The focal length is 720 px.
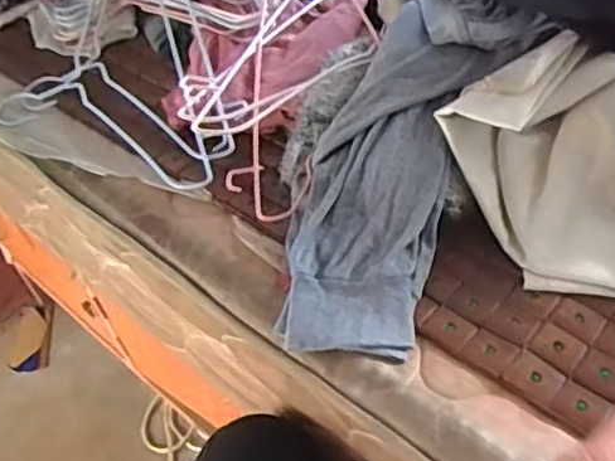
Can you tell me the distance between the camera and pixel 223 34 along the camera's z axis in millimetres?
794

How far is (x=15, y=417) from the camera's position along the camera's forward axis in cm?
127.7

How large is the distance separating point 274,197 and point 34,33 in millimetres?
461

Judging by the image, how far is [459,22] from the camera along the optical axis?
0.67 m

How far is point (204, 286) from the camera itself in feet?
2.05

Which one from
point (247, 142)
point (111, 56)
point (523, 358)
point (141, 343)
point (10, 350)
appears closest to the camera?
point (523, 358)

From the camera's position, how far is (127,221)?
687 mm

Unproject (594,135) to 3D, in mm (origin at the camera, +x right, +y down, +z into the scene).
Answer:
(246, -81, 607)

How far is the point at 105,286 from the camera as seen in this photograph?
844 mm

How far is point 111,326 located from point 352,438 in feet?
1.93

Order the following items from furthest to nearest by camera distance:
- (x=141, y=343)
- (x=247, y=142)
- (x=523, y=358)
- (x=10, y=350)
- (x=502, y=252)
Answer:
(x=10, y=350), (x=141, y=343), (x=247, y=142), (x=502, y=252), (x=523, y=358)

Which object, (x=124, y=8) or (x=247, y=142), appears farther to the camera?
(x=124, y=8)

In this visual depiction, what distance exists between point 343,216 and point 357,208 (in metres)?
0.01

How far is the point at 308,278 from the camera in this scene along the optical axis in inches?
22.81

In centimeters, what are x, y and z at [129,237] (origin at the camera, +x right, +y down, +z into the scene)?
(-16.3, 0.6, 67.9)

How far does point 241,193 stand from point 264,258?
0.07m

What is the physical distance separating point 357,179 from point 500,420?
0.764ft

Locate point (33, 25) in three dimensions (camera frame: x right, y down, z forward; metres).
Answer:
(-0.353, -0.265, 0.944)

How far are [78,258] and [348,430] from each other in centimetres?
45.1

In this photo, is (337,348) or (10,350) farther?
(10,350)

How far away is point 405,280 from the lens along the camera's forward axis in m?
0.57

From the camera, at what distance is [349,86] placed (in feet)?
2.28

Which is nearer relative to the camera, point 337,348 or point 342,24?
point 337,348
